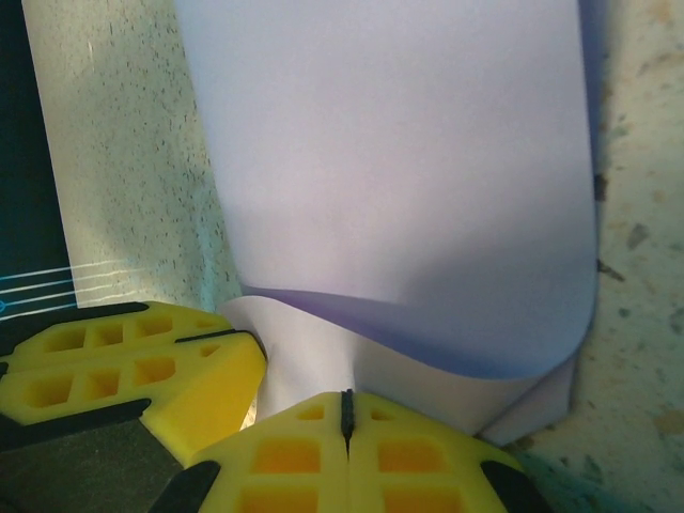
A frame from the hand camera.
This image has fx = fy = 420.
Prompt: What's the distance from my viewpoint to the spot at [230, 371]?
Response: 115 mm

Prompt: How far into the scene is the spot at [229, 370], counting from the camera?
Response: 115 mm

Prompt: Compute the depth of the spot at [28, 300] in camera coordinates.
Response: 571 mm

